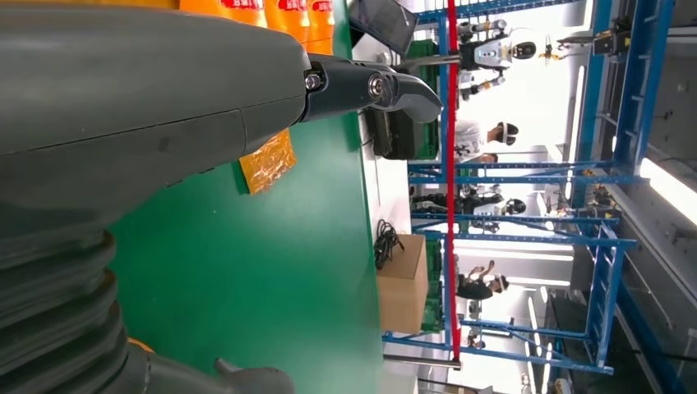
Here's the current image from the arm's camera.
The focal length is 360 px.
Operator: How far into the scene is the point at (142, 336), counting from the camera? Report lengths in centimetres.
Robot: 30.0
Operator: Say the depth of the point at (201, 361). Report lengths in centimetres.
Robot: 36.9
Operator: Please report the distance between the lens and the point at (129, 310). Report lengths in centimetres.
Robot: 28.8
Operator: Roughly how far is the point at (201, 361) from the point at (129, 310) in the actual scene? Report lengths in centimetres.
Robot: 11.5
